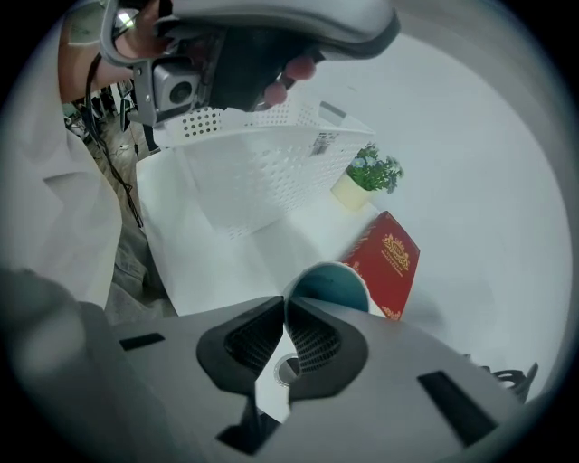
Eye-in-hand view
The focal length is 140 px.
> is the surface at (330, 289) closer than 7 inches to the camera
Answer in JSON.
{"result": true}
> For my depth test, please say which of the surface at (290, 112) and the surface at (268, 183) is the farther object. Answer in JSON.
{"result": "surface at (290, 112)"}
> What's the range from the camera to the surface at (194, 285) in inches? Answer in JSON.
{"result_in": 7.9}
> What's nearer the camera in this picture, the surface at (280, 233) or the surface at (239, 279)? Answer in JSON.
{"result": "surface at (239, 279)"}
> Guess how far the surface at (270, 259) is from the lens. I need it in inches. Answer in JSON.
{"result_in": 10.2}
> how far away is the surface at (239, 279) from the surface at (290, 112)
I need it in inches. Answer in JSON.
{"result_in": 17.7}
